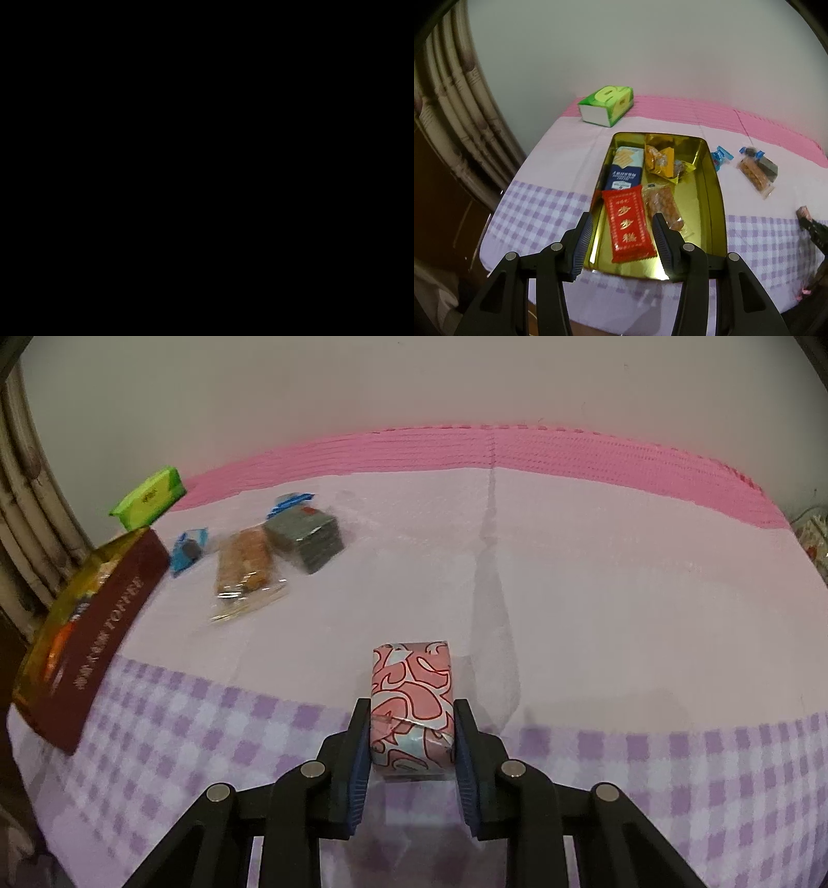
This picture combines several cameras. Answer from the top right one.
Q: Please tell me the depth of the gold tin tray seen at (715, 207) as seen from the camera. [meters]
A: The depth is 0.201 m.
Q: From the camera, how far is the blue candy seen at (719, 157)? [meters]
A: The camera is 0.266 m from the blue candy seen at (719, 157).
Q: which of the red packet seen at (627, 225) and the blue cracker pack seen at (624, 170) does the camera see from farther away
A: The blue cracker pack sits farther back.
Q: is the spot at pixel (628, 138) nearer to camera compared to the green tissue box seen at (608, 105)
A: yes
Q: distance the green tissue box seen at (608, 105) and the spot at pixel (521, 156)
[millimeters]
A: Somewhere around 819 mm.
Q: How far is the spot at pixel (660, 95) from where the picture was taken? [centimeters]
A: About 47.1 cm from the camera.
